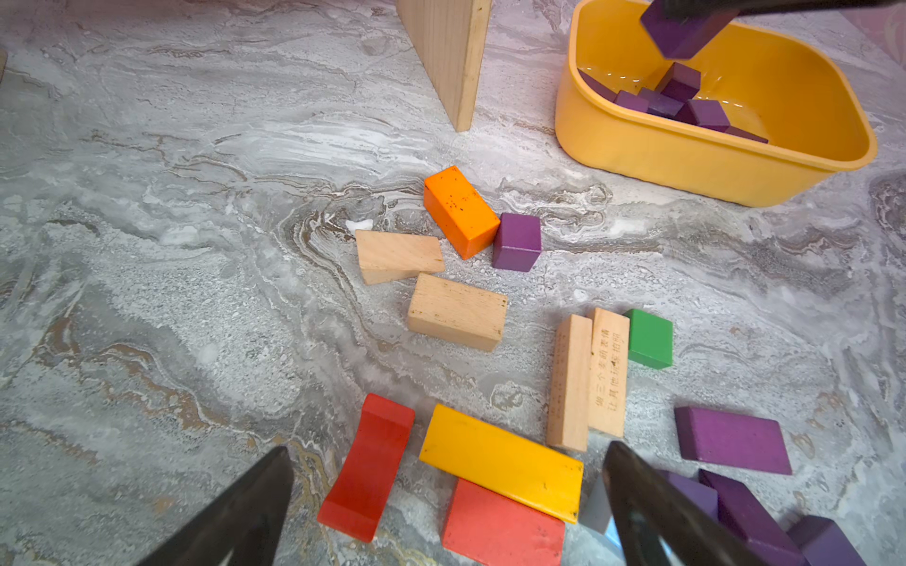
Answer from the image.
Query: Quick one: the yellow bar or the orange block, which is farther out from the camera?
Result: The orange block.
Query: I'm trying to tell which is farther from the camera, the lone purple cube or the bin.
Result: The bin.
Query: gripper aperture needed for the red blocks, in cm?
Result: 2.9 cm.
